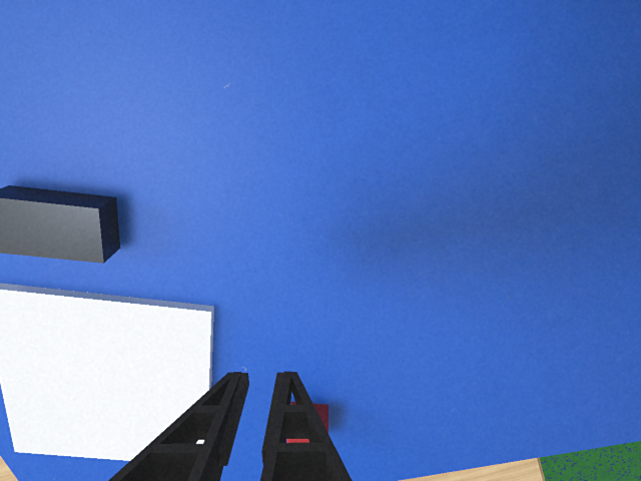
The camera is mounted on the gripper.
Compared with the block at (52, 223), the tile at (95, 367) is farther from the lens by 4.3 cm.
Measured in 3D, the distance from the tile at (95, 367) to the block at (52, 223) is 8.4 cm.
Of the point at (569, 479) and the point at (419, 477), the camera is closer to the point at (419, 477).
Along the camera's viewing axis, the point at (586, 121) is 17.9 cm out.
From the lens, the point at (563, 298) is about 21.3 cm away.
